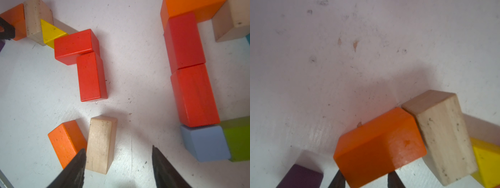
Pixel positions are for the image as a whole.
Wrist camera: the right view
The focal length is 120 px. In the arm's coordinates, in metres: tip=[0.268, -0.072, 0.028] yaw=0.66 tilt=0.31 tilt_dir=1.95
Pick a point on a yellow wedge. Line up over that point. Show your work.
Yellow wedge: at (498, 166)
Going straight down, the gripper lands at: (364, 175)
Gap right in the picture ≈ 0.099 m
Gap up in the picture ≈ 0.010 m
Picture right, in the arm's axes = (cos(yaw), sin(yaw)) = (cos(0.66), sin(0.66)) = (0.790, 0.613)
Picture up, in the arm's axes = (-sin(yaw), cos(yaw)) = (-0.613, 0.790)
Move = gap right × picture right + gap up × picture up = 0.099 × (0.790, 0.613) + 0.010 × (-0.613, 0.790) = (0.072, 0.069) m
New position = tip + move = (0.268, -0.072) + (0.072, 0.069) = (0.340, -0.003) m
Length of the move = √(0.072² + 0.069²) = 0.100 m
Lined up to begin with (within 0.02 m)? 0.100 ≥ 0.02, so no
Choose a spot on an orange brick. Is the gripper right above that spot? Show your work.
Orange brick: at (378, 146)
Going straight down, the gripper lands at: (364, 175)
Gap right in the picture ≈ 0.009 m
Gap up in the picture ≈ 0.027 m
Picture right, in the arm's axes = (cos(yaw), sin(yaw)) = (cos(0.66), sin(0.66)) = (0.790, 0.613)
Picture up, in the arm's axes = (-sin(yaw), cos(yaw)) = (-0.613, 0.790)
Move = gap right × picture right + gap up × picture up = 0.009 × (0.790, 0.613) + 0.027 × (-0.613, 0.790) = (-0.009, 0.027) m
New position = tip + move = (0.268, -0.072) + (-0.009, 0.027) = (0.259, -0.045) m
Length of the move = √((-0.009)² + 0.027²) = 0.028 m
Lined up (within 0.02 m)? 0.028 ≥ 0.02, so no
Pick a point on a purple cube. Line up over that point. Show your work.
Purple cube: at (298, 185)
Going straight down, the gripper lands at: (364, 175)
Gap right in the picture ≈ -0.053 m
Gap up in the picture ≈ -0.007 m
Picture right, in the arm's axes = (cos(yaw), sin(yaw)) = (cos(0.66), sin(0.66)) = (0.790, 0.613)
Picture up, in the arm's axes = (-sin(yaw), cos(yaw)) = (-0.613, 0.790)
Move = gap right × picture right + gap up × picture up = -0.053 × (0.790, 0.613) + (-0.007) × (-0.613, 0.790) = (-0.038, -0.038) m
New position = tip + move = (0.268, -0.072) + (-0.038, -0.038) = (0.230, -0.110) m
Length of the move = √((-0.038)² + (-0.038)²) = 0.054 m
Lined up to begin with (within 0.02 m)? 0.054 ≥ 0.02, so no
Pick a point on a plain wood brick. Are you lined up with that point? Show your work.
Plain wood brick: at (444, 139)
Going straight down, the gripper lands at: (364, 175)
Gap right in the picture ≈ 0.054 m
Gap up in the picture ≈ 0.032 m
Picture right, in the arm's axes = (cos(yaw), sin(yaw)) = (cos(0.66), sin(0.66)) = (0.790, 0.613)
Picture up, in the arm's axes = (-sin(yaw), cos(yaw)) = (-0.613, 0.790)
Move = gap right × picture right + gap up × picture up = 0.054 × (0.790, 0.613) + 0.032 × (-0.613, 0.790) = (0.023, 0.058) m
New position = tip + move = (0.268, -0.072) + (0.023, 0.058) = (0.291, -0.014) m
Length of the move = √(0.023² + 0.058²) = 0.062 m
Lined up (within 0.02 m)? 0.062 ≥ 0.02, so no
